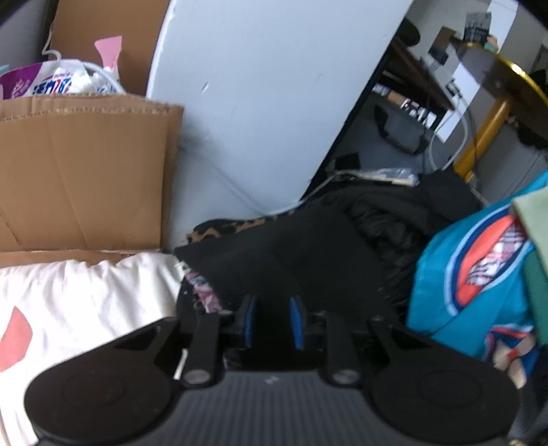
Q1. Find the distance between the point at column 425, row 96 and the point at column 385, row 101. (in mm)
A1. Close to 152 millimeters.

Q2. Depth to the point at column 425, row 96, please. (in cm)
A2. Depth: 49.7 centimeters.

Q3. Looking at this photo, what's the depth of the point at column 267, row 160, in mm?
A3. 305 millimeters.

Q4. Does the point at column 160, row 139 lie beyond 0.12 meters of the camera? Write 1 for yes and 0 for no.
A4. 1

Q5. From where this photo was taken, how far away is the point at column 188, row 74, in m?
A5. Maybe 0.189 meters.

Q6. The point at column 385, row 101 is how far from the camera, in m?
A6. 0.484 meters from the camera.

